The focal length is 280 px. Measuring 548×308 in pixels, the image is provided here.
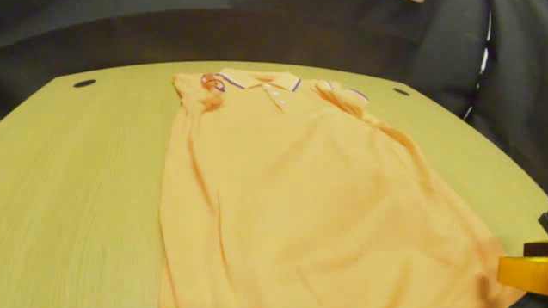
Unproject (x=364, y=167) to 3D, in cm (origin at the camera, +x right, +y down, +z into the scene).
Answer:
(11.2, 1.5, 33.0)

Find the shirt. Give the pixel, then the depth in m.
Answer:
[286,220], 0.235 m

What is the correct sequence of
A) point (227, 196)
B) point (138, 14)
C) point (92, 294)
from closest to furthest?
point (92, 294), point (227, 196), point (138, 14)

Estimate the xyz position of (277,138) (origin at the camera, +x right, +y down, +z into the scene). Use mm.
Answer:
(5, -23, 366)

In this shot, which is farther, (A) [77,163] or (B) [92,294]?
(A) [77,163]

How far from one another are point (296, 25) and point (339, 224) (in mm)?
718

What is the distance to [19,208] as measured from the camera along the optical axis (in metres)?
0.193

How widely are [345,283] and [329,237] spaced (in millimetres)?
50

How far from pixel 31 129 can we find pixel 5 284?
34.8cm

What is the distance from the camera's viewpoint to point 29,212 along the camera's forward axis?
0.191 m

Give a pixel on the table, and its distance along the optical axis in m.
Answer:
[27,220], 0.183 m

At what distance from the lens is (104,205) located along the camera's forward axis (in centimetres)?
22.1

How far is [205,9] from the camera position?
658 mm

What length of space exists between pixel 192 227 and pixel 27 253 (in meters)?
0.159

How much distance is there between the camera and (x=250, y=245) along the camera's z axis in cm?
20.5

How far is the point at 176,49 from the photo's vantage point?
0.704 meters

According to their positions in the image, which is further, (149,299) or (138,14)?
(138,14)

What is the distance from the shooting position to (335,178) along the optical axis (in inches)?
11.81

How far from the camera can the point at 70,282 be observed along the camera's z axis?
14.3 centimetres
